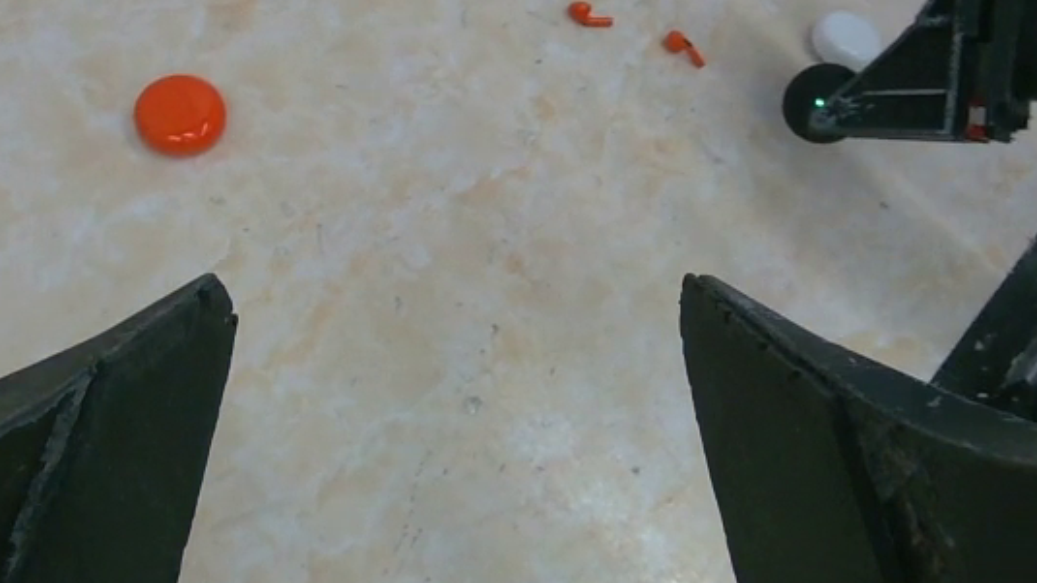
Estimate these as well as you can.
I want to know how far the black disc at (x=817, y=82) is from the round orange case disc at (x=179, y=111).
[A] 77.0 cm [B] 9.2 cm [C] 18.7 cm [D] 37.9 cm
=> D
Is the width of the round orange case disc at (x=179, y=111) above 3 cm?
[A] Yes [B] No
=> A
